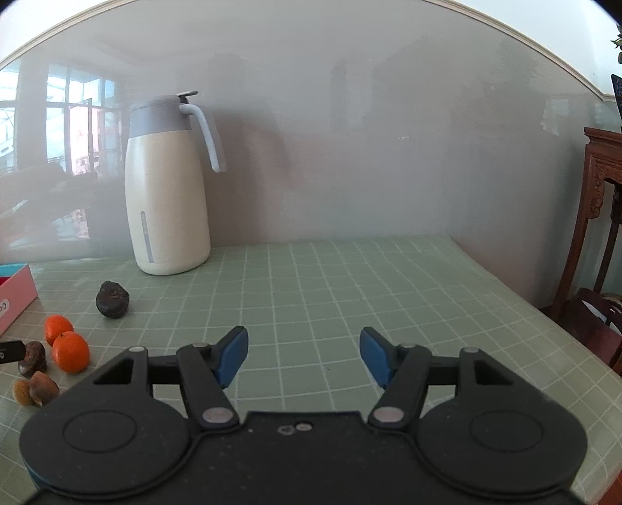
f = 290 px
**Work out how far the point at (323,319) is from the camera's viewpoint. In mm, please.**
Somewhere near 312 mm.

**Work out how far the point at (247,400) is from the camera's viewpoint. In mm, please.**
Somewhere near 208 mm.

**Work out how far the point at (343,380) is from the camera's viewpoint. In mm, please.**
Somewhere near 229 mm.

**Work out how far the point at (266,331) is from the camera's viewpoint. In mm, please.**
Somewhere near 294 mm.

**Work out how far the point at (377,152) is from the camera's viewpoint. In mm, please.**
Somewhere near 501 mm.

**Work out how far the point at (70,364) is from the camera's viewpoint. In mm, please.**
Somewhere near 194 mm.

